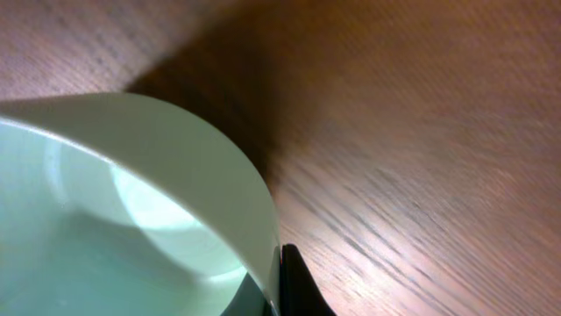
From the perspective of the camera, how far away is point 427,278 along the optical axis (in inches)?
4.90

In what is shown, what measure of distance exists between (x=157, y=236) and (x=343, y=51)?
0.113 metres

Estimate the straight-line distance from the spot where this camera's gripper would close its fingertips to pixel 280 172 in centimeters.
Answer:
3.2

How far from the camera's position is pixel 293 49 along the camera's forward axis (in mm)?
88

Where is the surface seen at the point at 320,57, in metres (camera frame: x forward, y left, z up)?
(0.088, -0.012, 0.031)

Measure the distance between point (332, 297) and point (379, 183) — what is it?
0.070m

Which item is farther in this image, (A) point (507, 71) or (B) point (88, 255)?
(B) point (88, 255)

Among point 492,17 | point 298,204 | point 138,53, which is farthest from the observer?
point 298,204

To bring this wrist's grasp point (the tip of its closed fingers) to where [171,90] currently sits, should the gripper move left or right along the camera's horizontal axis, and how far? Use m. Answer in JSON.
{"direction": "left", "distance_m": 0.038}

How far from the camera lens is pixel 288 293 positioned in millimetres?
63

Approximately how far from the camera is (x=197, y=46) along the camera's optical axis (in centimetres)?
9.2

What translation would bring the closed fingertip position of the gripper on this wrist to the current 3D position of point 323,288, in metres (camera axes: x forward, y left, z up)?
(0.043, -0.022, -0.030)

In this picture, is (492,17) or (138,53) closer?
(492,17)

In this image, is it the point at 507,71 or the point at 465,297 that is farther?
the point at 465,297

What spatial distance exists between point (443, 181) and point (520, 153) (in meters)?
0.024

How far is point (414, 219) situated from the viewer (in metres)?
0.111

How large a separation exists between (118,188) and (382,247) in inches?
4.56

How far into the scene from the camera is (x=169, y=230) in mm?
130

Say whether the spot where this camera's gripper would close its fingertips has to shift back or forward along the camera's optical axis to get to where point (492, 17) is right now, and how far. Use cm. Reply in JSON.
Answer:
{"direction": "back", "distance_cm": 2.0}

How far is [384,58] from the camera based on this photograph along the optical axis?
8.5 cm

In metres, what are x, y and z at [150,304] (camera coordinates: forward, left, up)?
(0.130, 0.060, -0.067)

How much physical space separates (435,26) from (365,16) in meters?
0.019

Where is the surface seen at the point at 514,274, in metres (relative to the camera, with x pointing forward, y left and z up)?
(0.116, -0.096, -0.047)

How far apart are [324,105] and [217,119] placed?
0.039 metres

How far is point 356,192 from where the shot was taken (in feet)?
0.358

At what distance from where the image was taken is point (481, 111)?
3.44 inches

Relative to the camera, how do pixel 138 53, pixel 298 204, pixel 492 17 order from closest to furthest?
1. pixel 492 17
2. pixel 138 53
3. pixel 298 204
